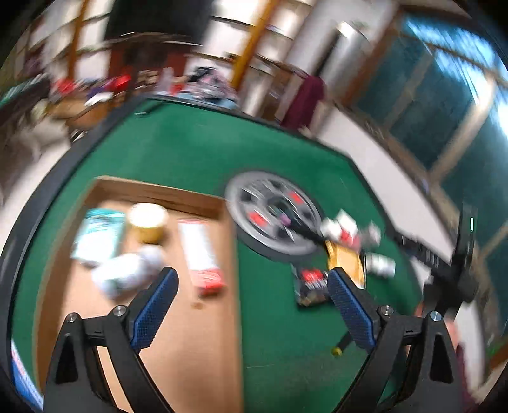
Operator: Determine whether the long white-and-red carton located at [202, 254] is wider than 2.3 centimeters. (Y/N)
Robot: Y.
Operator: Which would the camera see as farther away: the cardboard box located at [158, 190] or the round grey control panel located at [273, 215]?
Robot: The round grey control panel.
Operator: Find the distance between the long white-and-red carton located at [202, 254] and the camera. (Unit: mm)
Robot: 212 millimeters.
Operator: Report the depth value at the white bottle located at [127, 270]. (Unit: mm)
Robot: 159 millimeters.
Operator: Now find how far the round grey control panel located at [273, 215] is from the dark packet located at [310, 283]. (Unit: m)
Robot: 0.140 meters.
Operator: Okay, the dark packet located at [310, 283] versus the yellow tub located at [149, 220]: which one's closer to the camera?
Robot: The yellow tub.
